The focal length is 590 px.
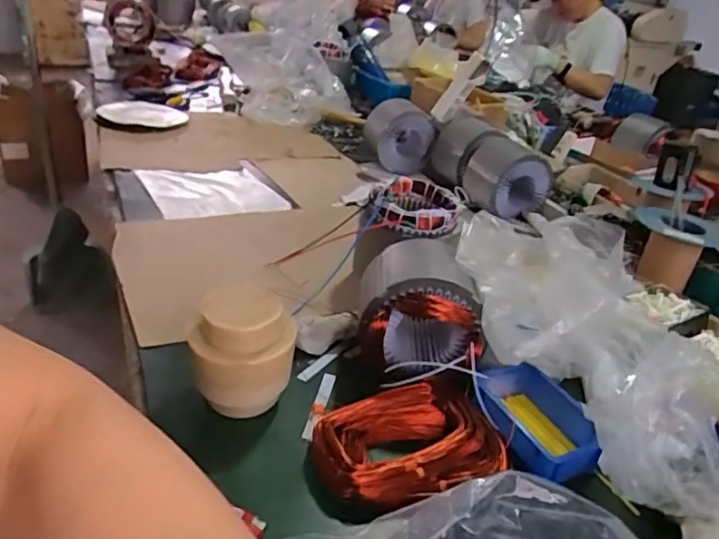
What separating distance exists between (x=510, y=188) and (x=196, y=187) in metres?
0.69

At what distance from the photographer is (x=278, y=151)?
1.54m

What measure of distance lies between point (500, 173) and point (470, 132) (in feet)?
0.51

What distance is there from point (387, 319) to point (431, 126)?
35.68 inches

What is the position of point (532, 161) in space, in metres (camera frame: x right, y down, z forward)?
(0.379, -0.238, 1.281)

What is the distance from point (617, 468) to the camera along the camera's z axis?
2.029ft

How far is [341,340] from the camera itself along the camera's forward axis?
818 mm

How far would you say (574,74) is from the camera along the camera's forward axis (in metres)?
2.64

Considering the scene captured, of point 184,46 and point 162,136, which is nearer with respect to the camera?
point 162,136

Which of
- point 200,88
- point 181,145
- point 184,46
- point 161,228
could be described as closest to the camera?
point 161,228

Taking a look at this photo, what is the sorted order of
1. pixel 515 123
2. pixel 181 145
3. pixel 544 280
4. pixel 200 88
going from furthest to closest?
pixel 200 88, pixel 515 123, pixel 181 145, pixel 544 280

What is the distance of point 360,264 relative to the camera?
96.7 cm

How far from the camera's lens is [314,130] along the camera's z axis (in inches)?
72.62

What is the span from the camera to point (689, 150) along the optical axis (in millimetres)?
1248

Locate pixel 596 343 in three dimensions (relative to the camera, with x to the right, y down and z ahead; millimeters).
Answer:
(294, 92, 722)

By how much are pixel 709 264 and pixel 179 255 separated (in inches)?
37.13

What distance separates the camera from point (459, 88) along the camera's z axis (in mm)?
1489

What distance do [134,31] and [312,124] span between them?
986mm

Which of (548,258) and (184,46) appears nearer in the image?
(548,258)

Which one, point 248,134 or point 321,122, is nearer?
point 248,134

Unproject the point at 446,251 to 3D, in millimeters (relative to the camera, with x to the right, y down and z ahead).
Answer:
(113, -23, 761)

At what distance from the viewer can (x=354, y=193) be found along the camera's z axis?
52.60 inches

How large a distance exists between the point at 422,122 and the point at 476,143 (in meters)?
0.16
